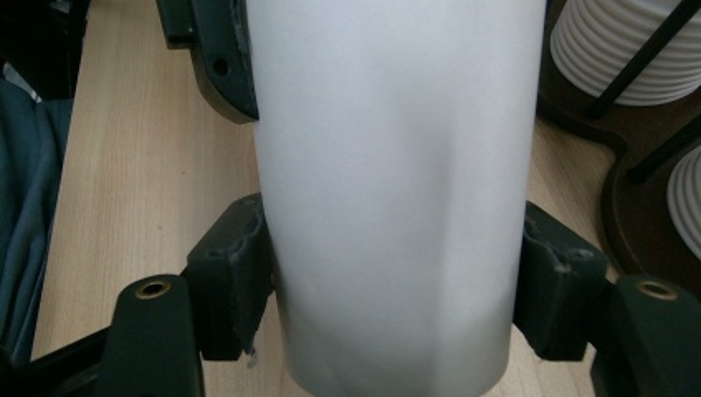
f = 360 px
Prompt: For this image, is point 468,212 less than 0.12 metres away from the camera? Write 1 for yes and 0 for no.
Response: 1

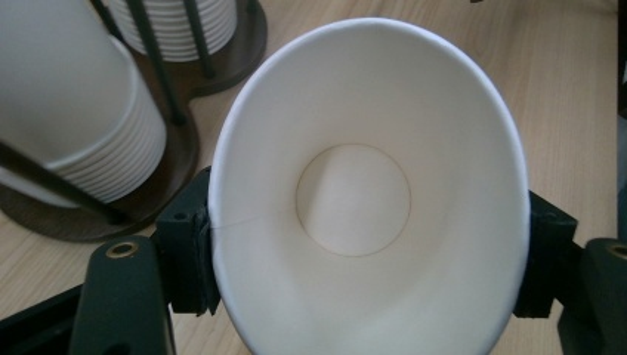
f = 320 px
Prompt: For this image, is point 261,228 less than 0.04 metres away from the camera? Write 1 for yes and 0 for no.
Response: 0

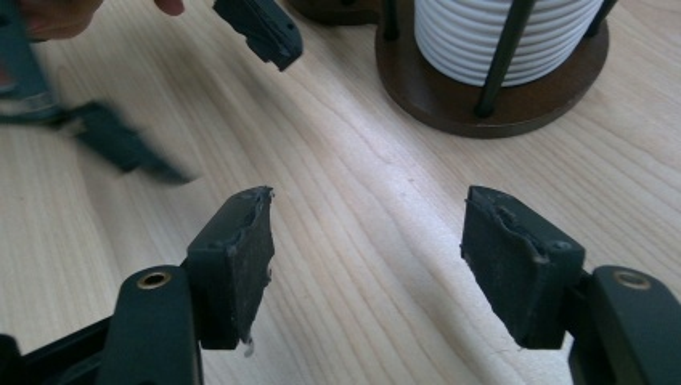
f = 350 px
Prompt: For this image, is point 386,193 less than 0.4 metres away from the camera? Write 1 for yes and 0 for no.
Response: 1

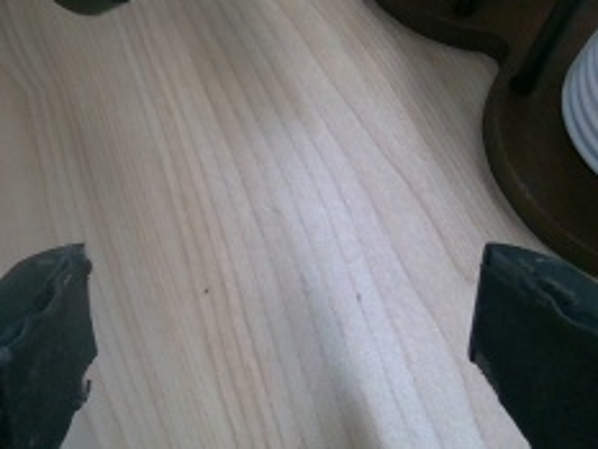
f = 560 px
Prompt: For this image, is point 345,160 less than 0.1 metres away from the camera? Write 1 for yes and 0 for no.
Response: 0

